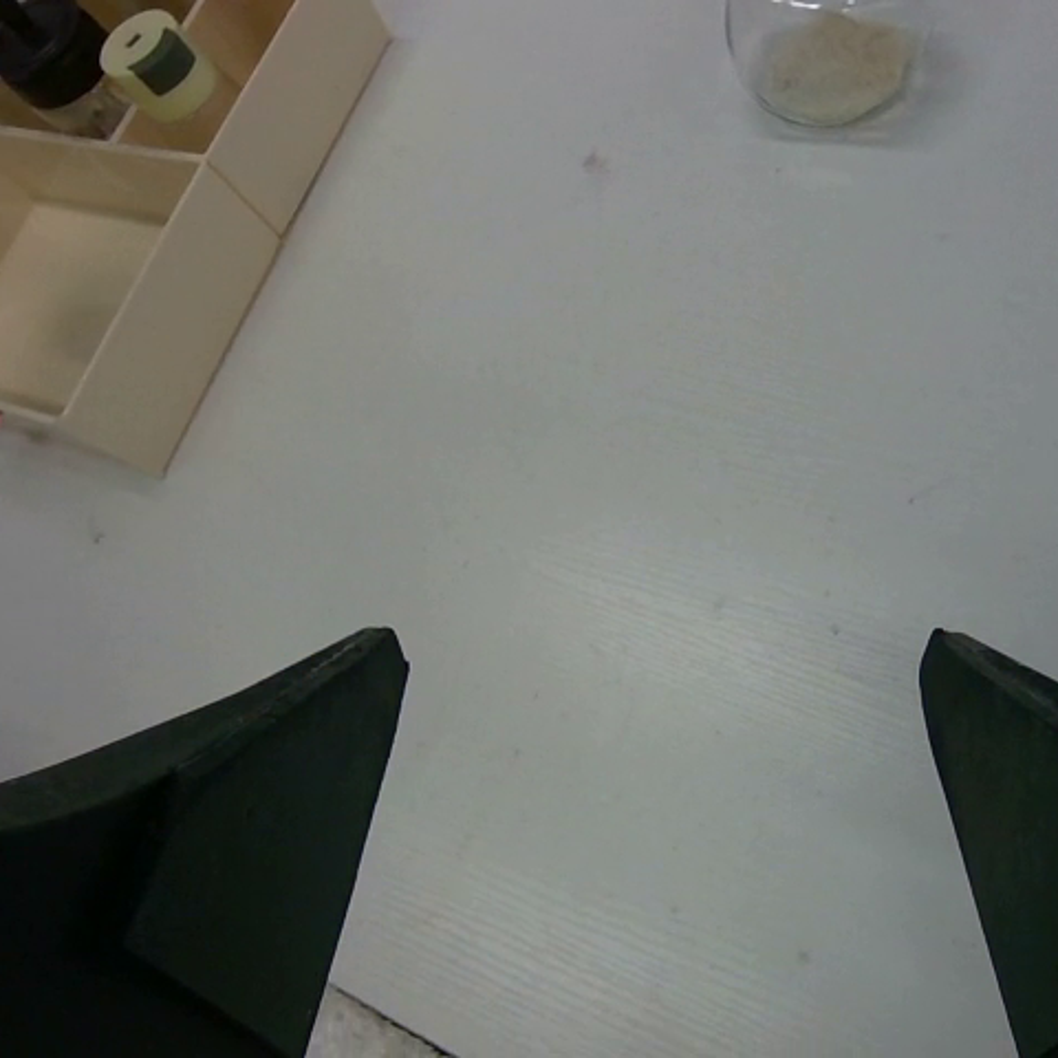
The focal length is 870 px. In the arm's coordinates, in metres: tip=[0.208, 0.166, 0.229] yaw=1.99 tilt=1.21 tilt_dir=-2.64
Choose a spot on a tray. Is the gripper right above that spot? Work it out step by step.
Tray: at (168, 331)
Spot straight below the gripper: (790, 762)
Error right in the image ≈ -0.322 m
Error up in the image ≈ 0.230 m
Image right, in the arm's axes = (cos(yaw), sin(yaw)) = (cos(1.99), sin(1.99)) = (-0.407, 0.913)
Image up, in the arm's axes = (-sin(yaw), cos(yaw)) = (-0.913, -0.407)
Move = error right * image right + error up * image up = -0.322 * (-0.407, 0.913) + 0.230 * (-0.913, -0.407) = (-0.079, -0.388) m
Goal = tip + move = (0.208, 0.166) + (-0.079, -0.388) = (0.129, -0.222) m
Distance to move = sqrt((-0.079)^2 + (-0.388)^2) = 0.396 m
Lined up (within 0.02 m)? 0.396 >= 0.02, so no
